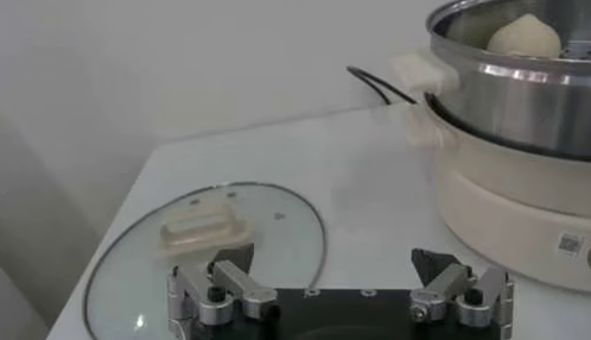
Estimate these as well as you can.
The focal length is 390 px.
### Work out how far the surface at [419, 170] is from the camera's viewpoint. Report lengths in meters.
0.549 m

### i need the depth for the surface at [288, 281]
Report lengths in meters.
0.413 m

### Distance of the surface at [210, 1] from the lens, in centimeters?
62.7 cm

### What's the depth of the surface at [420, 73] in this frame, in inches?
13.0 in

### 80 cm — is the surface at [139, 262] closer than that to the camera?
Yes

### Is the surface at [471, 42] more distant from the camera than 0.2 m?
Yes

